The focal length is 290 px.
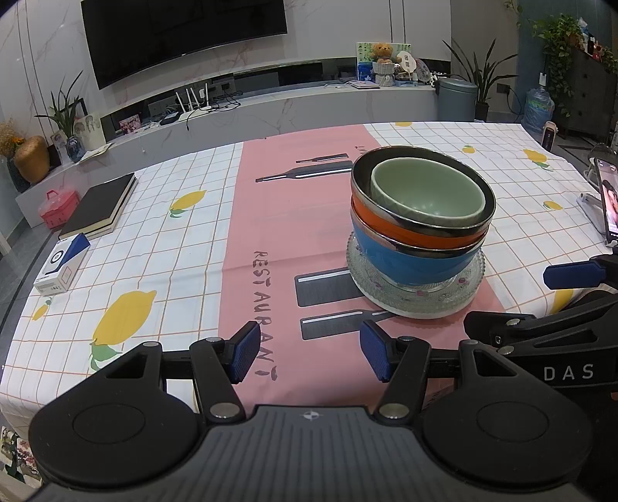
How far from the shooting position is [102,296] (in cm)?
31.4

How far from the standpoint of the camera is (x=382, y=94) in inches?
57.39

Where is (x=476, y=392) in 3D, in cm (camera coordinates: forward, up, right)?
(5.9, -3.5, 4.3)

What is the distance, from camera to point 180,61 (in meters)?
1.30

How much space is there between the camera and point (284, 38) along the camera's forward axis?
1350 mm

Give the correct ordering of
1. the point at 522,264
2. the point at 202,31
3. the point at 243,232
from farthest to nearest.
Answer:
the point at 202,31 → the point at 243,232 → the point at 522,264

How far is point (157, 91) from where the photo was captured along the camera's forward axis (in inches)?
54.98

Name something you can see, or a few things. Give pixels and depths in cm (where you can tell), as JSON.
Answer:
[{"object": "blue-and-white box", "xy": [62, 267], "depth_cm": 32.5}, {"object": "white plate", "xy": [417, 312], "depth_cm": 23.8}, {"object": "patterned glass plate", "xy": [456, 290]}, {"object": "black notebook", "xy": [101, 207], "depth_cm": 45.8}, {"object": "stand", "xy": [593, 214]}, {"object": "pale green bowl", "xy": [427, 193], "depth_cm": 24.2}]

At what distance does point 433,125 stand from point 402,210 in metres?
0.60

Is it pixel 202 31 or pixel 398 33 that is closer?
pixel 202 31

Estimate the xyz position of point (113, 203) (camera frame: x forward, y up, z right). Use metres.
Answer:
(0.460, 0.105, -0.381)

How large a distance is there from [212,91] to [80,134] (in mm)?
973

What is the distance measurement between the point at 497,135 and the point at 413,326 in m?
0.66

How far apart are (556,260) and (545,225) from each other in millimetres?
80

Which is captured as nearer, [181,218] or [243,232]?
[243,232]

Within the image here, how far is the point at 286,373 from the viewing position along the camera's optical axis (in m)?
0.23

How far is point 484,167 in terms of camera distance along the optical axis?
0.47 m

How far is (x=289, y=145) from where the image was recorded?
1.921 feet
